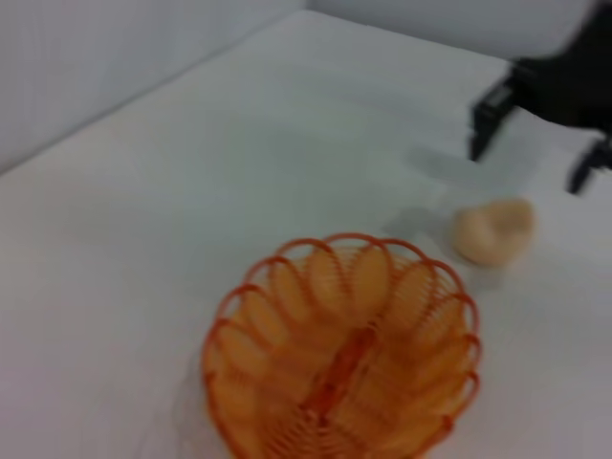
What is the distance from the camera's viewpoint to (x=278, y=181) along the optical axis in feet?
1.71

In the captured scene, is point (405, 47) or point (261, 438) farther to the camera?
point (405, 47)

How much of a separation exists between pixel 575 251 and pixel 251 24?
0.51 meters

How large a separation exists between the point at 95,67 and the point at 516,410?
18.04 inches

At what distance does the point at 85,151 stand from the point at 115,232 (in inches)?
4.80

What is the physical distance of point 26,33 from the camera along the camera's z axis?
1.540 feet

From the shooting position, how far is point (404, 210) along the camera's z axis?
50.8cm

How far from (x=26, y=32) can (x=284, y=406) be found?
361 millimetres

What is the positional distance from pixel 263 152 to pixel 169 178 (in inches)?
3.87

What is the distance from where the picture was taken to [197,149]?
54.7 cm

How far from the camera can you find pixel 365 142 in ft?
1.96

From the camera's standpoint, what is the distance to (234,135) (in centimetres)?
57.6

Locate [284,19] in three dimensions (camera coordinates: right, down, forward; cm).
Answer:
(-2.2, -31.4, 86.4)

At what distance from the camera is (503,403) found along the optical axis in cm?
36.1

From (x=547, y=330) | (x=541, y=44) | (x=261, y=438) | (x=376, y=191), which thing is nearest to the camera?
(x=261, y=438)

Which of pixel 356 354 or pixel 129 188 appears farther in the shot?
pixel 129 188

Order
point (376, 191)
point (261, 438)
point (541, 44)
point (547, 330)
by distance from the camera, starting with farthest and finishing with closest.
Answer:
point (541, 44), point (376, 191), point (547, 330), point (261, 438)

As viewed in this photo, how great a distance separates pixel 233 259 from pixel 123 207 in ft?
0.34

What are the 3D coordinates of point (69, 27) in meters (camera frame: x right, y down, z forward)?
(-0.198, -0.176, 0.505)

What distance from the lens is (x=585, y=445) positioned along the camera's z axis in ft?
1.13

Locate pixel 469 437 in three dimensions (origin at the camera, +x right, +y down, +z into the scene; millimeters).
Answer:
(98, 118, 337)

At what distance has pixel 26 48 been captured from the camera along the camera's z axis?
1.558 feet

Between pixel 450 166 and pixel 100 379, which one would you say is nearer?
pixel 100 379
